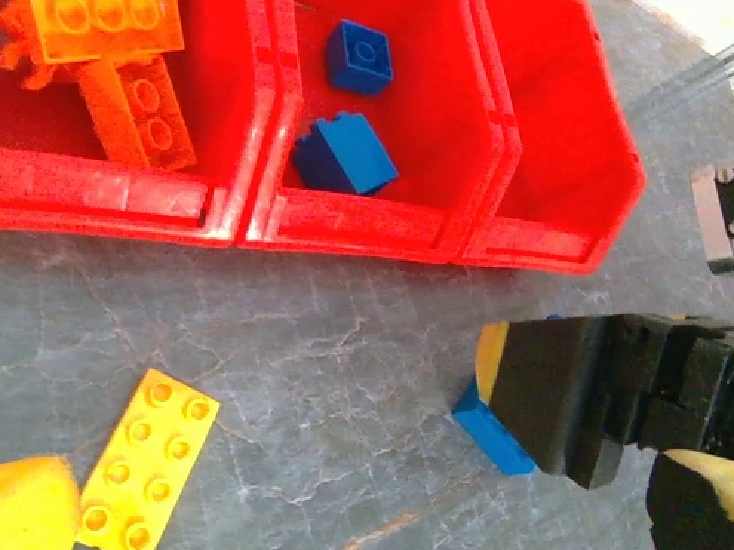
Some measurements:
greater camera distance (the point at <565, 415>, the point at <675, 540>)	the point at <565, 415>
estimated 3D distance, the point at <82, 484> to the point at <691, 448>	20.6 centimeters
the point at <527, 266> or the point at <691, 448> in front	the point at <691, 448>
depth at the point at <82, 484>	20.8 centimeters
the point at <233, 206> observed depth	22.9 centimeters
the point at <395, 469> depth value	28.3 centimeters
